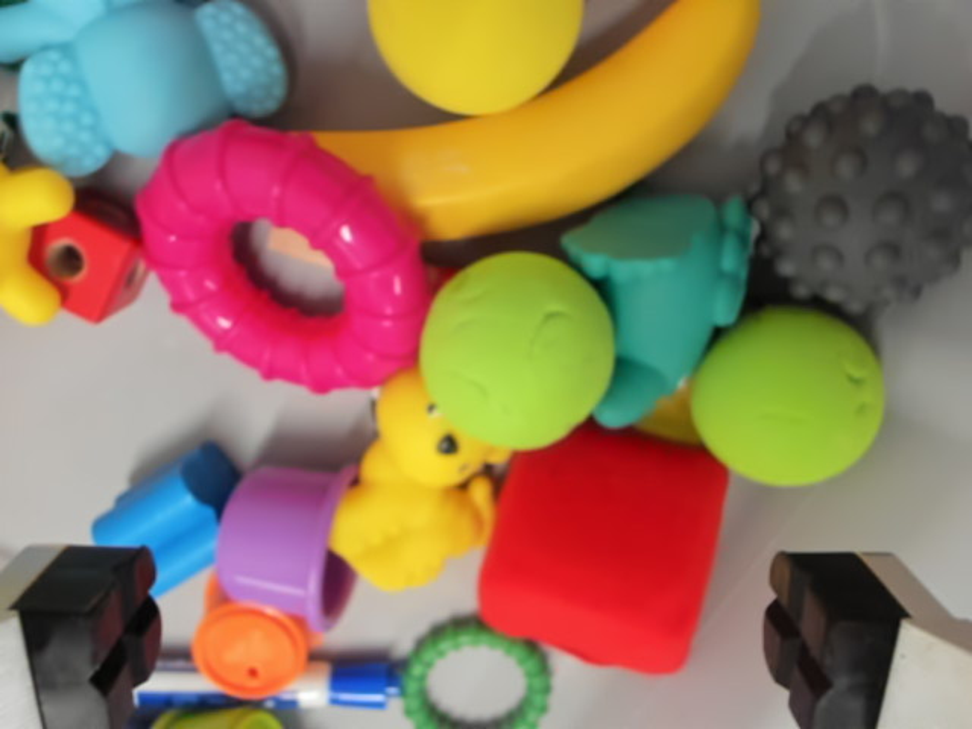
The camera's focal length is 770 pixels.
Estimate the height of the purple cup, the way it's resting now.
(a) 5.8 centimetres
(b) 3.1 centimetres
a
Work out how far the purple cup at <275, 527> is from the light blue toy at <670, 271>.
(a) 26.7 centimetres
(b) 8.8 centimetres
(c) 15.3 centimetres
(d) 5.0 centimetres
c
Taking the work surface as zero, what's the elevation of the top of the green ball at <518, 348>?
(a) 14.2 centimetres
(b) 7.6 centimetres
b
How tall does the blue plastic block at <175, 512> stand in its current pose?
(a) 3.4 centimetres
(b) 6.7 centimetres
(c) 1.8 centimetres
a
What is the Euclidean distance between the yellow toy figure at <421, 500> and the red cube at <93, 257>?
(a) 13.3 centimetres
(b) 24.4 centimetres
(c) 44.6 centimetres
a
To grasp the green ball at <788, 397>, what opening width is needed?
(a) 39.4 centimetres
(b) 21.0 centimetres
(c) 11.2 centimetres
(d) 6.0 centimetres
d
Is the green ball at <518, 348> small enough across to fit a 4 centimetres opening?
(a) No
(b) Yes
a
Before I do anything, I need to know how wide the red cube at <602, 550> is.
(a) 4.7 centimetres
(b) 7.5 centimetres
b
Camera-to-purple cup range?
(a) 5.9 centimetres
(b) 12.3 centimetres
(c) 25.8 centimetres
c
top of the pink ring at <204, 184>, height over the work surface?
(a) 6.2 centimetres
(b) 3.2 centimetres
a
